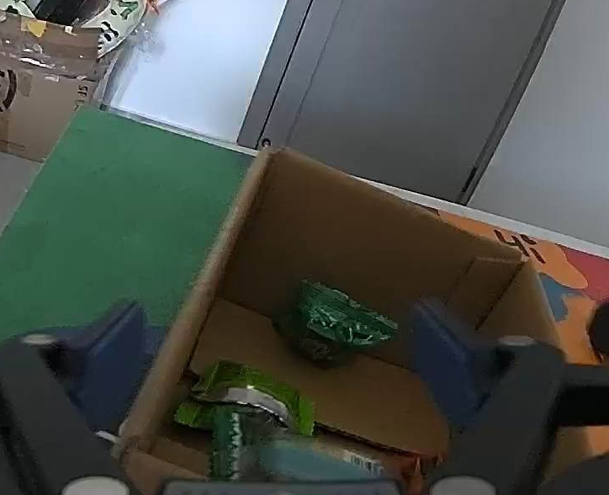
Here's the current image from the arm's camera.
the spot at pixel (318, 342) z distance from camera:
1.0 feet
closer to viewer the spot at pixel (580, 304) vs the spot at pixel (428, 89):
The spot at pixel (580, 304)
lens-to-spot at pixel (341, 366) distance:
1.1 feet
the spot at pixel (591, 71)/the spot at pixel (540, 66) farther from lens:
The spot at pixel (540, 66)
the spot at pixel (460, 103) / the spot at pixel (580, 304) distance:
5.4 feet
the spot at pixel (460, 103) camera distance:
6.7 feet
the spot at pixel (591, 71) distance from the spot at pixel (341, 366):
5.5 feet
